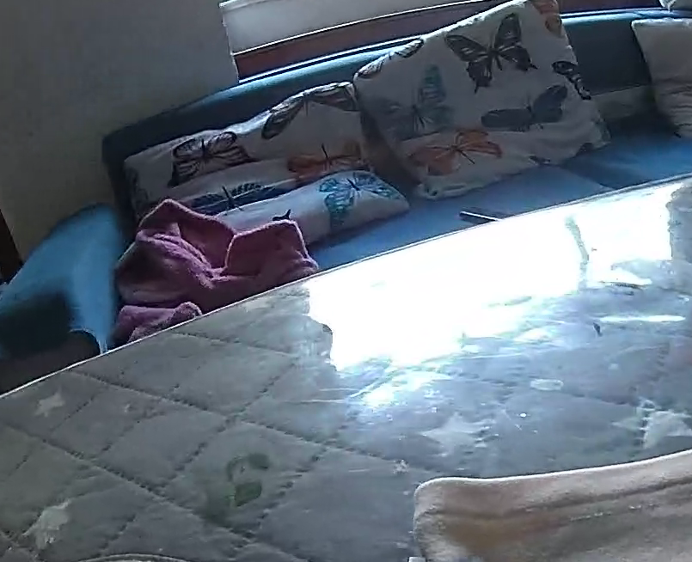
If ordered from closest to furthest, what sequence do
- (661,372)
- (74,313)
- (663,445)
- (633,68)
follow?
(663,445) < (661,372) < (74,313) < (633,68)

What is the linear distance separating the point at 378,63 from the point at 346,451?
1577mm

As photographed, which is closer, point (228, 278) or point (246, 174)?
point (228, 278)

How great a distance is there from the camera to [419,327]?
0.314 meters

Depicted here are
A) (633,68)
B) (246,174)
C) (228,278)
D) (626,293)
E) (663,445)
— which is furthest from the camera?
(633,68)

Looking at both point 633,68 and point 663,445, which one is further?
point 633,68

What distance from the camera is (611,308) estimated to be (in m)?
0.287

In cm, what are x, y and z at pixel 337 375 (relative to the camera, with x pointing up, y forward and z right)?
(-4.3, 29.5, -0.4)

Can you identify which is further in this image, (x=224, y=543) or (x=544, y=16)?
(x=544, y=16)

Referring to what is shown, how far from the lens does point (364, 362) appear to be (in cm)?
29.9

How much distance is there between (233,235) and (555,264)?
1.133m

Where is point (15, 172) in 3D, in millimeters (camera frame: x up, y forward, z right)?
(370, 1739, -997)

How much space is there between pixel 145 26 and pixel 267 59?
0.468 meters

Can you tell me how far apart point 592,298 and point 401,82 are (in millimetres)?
1477

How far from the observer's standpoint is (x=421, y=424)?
24.4 cm

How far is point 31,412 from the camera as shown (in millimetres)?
358

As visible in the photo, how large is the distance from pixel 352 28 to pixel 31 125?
3.532 feet

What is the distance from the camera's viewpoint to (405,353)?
0.297m

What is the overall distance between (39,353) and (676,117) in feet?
5.921

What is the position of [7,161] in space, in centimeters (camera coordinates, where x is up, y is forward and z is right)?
(40.3, 172.3, -102.2)

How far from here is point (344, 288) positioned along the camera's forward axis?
381mm

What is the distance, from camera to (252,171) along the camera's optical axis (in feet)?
5.276

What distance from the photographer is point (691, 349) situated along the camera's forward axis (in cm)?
24.2
